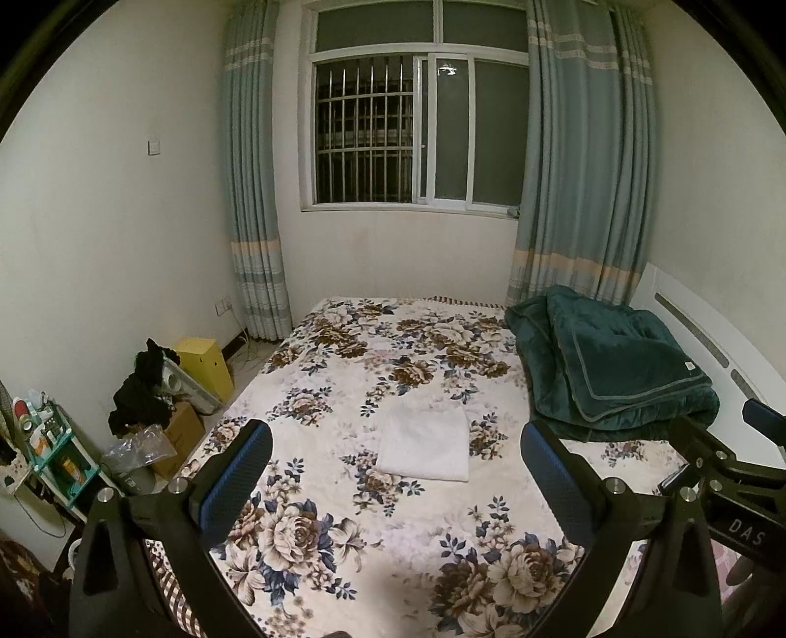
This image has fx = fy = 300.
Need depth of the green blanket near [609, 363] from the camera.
About 73 cm.
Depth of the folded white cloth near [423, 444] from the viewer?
About 82 cm.
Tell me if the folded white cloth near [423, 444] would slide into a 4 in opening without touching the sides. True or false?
False.
